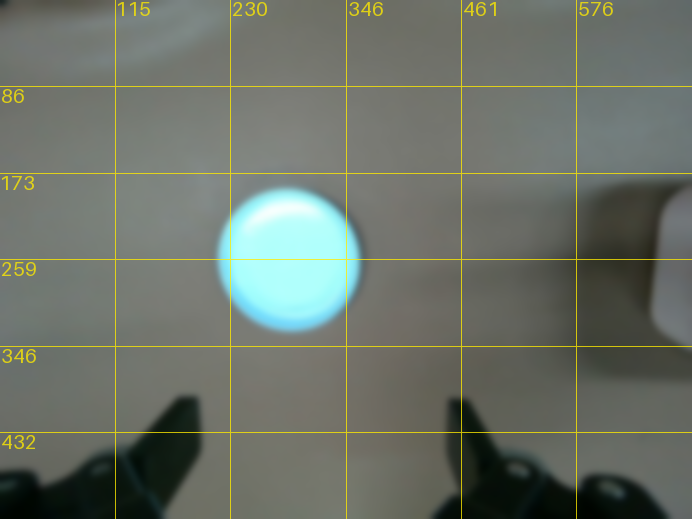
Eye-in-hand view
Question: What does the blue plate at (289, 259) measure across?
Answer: Roughly 18.7 centimetres.

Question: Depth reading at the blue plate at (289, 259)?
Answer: Roughly 55.8 centimetres.

